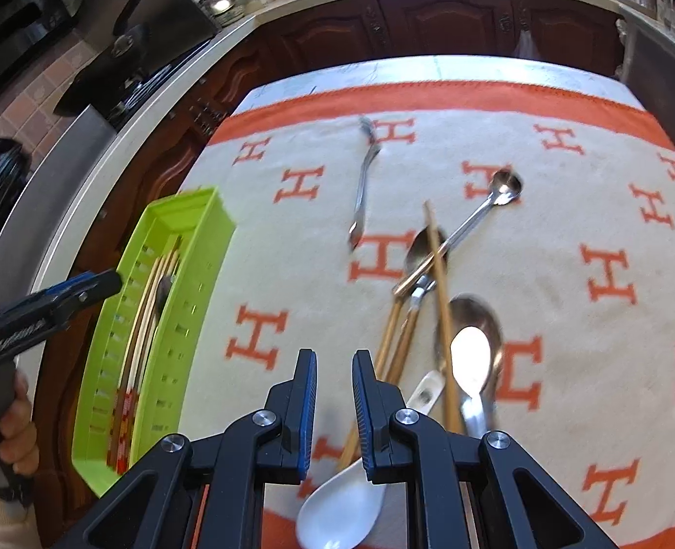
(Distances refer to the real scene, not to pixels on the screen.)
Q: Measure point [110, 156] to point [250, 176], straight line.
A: My estimate is 0.260 metres.
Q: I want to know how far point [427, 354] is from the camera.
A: 0.171 metres from the camera.
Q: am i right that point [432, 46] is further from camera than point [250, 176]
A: Yes
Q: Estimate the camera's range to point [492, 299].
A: Close to 0.173 metres.
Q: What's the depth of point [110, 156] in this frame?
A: Its depth is about 0.335 metres.
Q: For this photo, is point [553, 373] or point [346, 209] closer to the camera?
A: That's point [553, 373].
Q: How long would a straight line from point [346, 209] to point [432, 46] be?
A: Around 0.757 metres, point to point.
